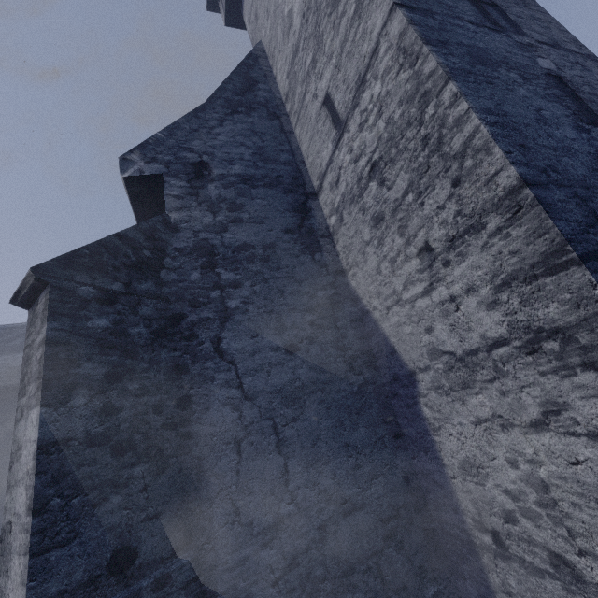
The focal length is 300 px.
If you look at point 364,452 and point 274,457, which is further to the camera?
point 364,452

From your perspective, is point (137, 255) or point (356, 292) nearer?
point (137, 255)

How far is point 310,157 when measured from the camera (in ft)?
16.9

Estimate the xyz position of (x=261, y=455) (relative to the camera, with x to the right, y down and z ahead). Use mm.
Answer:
(-397, 1642, 3137)

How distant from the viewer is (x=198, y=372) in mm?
3340

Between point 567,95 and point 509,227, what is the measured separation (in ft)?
7.16

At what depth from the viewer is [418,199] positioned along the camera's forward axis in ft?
9.66

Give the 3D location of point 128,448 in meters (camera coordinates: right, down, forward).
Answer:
(-1.48, 1.30, 2.59)

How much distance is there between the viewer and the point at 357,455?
336cm

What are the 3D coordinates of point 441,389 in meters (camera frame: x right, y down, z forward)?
(1.40, 0.88, 2.93)

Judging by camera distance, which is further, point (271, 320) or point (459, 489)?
point (271, 320)

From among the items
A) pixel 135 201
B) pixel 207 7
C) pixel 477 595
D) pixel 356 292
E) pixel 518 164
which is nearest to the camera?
pixel 518 164

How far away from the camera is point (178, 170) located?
4.56m

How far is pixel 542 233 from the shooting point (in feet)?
6.42

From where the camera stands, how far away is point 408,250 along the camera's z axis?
3148 mm

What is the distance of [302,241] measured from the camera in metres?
4.57

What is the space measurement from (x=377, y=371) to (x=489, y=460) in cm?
154

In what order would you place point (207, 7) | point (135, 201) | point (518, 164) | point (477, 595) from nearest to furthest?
point (518, 164)
point (477, 595)
point (135, 201)
point (207, 7)

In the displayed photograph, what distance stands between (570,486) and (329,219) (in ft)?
13.0

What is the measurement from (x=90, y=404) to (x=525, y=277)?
352cm

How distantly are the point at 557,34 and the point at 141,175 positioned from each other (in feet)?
20.0

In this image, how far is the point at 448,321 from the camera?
9.07ft

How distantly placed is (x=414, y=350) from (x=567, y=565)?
183 cm
